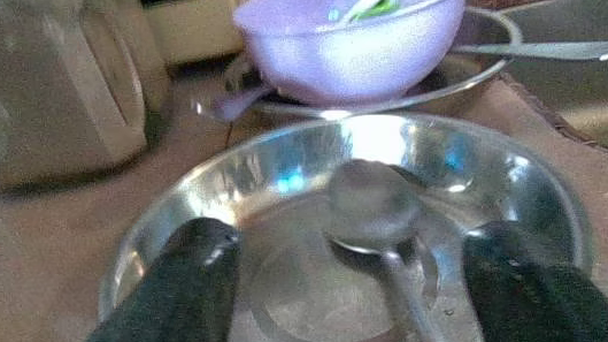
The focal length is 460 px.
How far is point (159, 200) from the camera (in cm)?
18.6
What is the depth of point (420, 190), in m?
0.20
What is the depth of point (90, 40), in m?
0.25
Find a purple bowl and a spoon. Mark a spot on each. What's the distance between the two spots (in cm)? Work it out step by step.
Purple bowl: pixel (320, 62), depth ≈ 23.8 cm
Spoon: pixel (376, 206), depth ≈ 18.6 cm
Offset across the image ≈ 7.8 cm
Depth offset = 23.8 - 18.6 = 5.2 cm
Distance = sqrt(offset across the image^2 + depth offset^2) = sqrt(7.8^2 + 5.2^2) = 9.4 cm
